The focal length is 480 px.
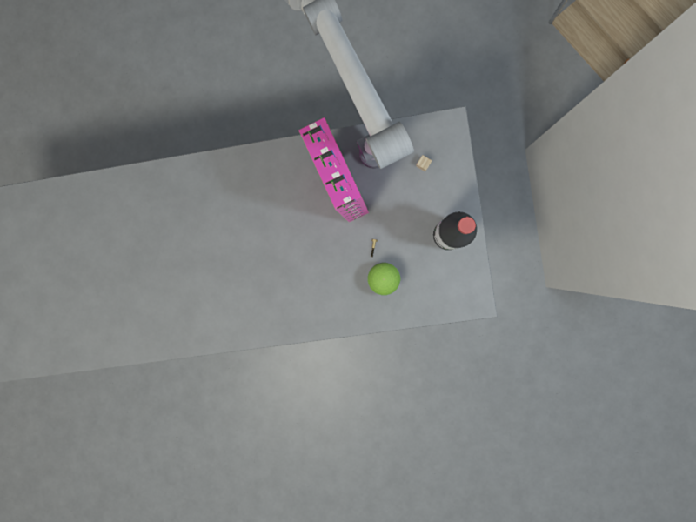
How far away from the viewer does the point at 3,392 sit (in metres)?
2.09

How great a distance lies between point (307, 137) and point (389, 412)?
4.408 feet

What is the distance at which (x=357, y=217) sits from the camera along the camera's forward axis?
119.3 centimetres

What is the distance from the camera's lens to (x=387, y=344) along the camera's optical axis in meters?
1.94

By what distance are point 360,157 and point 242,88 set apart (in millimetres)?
1059

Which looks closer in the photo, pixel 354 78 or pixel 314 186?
pixel 354 78

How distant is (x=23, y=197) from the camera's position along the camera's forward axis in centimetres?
129.3

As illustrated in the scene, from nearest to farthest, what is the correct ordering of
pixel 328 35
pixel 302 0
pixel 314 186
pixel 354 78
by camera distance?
pixel 354 78 < pixel 328 35 < pixel 302 0 < pixel 314 186

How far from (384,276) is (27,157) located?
183.8 cm

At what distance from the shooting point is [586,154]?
1.34 m

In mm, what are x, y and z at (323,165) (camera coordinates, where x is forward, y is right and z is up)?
(923, -48, 184)

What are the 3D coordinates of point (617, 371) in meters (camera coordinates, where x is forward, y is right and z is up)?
(1.853, 1.044, -0.427)

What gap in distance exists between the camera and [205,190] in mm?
1245

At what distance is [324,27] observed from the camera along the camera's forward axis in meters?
0.88

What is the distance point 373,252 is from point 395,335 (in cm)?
81.3

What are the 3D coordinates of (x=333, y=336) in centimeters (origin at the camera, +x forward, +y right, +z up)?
(121.2, -3.6, -19.1)

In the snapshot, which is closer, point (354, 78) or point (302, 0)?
point (354, 78)

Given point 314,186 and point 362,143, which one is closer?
point 362,143

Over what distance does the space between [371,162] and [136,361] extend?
80.4 centimetres

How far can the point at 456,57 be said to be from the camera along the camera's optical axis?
191.7 centimetres

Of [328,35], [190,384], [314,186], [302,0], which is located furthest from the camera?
[190,384]

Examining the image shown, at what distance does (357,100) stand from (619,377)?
164.5cm

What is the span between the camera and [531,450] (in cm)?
188.1
